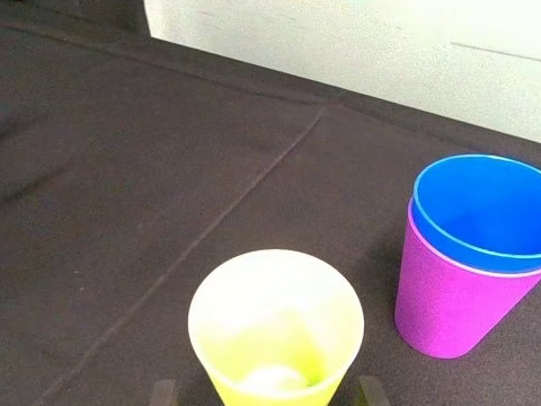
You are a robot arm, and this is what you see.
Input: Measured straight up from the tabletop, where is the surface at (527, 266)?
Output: 0.086 meters
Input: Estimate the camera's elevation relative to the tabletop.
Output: 0.220 meters
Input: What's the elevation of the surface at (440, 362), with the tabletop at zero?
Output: 0.000 meters
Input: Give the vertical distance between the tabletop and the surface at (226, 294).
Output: 0.073 meters
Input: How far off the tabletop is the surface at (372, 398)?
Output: 0.070 meters
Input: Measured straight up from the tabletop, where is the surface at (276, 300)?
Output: 0.059 meters
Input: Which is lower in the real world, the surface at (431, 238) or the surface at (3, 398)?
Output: The surface at (3, 398)
